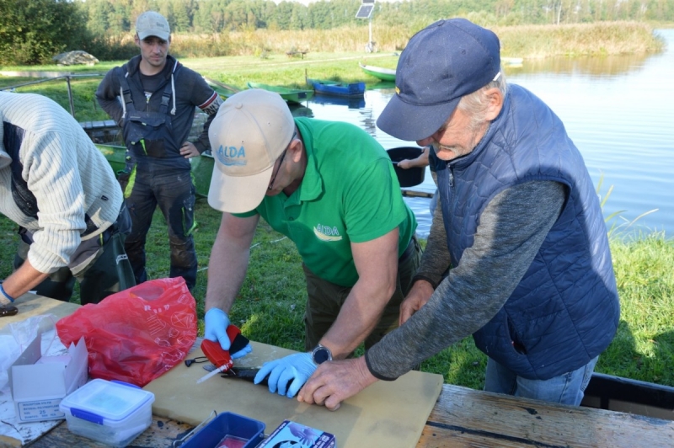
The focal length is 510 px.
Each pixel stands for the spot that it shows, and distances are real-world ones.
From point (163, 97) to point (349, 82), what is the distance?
65.6ft

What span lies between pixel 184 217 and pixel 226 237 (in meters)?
2.03

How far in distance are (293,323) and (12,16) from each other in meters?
20.0

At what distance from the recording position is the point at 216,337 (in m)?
1.65

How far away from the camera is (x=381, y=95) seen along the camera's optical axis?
64.7 feet

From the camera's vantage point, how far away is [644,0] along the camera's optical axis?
4466 centimetres

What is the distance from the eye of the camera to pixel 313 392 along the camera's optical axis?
1.36 meters

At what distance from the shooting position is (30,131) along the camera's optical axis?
5.88ft

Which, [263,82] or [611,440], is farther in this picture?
[263,82]

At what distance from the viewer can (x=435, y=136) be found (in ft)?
4.09

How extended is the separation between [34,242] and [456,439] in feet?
5.33

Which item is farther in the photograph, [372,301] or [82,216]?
[82,216]

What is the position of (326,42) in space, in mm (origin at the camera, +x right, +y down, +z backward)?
(-685, -11809, -32969)

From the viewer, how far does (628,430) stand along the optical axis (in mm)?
1246

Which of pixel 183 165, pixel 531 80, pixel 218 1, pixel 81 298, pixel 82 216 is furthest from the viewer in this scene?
pixel 218 1

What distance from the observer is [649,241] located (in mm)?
4734

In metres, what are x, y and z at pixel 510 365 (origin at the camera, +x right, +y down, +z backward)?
(0.50, 0.41, -1.46)

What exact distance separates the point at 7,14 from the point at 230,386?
21267mm

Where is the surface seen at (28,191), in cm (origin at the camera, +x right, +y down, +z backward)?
(-119, -12, -195)

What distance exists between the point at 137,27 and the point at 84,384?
3.06m

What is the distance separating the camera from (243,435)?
3.80 ft

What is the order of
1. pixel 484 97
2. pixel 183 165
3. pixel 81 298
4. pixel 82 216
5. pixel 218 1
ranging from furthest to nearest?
pixel 218 1, pixel 183 165, pixel 81 298, pixel 82 216, pixel 484 97

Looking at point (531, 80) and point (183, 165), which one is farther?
point (531, 80)
